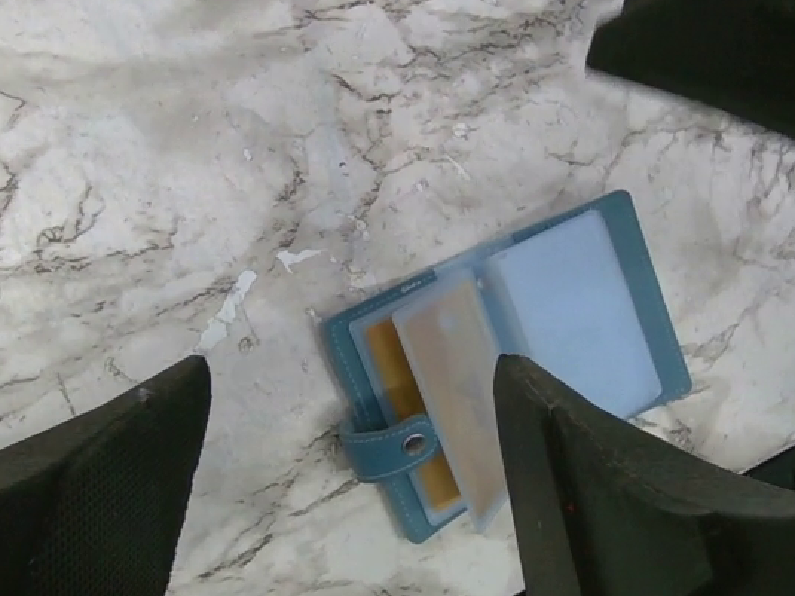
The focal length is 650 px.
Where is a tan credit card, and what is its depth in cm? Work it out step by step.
Position in the image: (440, 321)
Edge pixels: (430, 288), (502, 503)
Size in pixels = √((502 − 430)² + (503 − 288)²) = 227 px
Actual size ≈ 10.1 cm
Distance = focal length × actual size / size in pixels = 650 × 10.1 / 227 = 28.9 cm
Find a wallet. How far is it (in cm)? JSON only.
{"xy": [546, 296], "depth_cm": 28.7}
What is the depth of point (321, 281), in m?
0.264
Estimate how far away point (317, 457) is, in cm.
26.1
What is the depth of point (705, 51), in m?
0.136
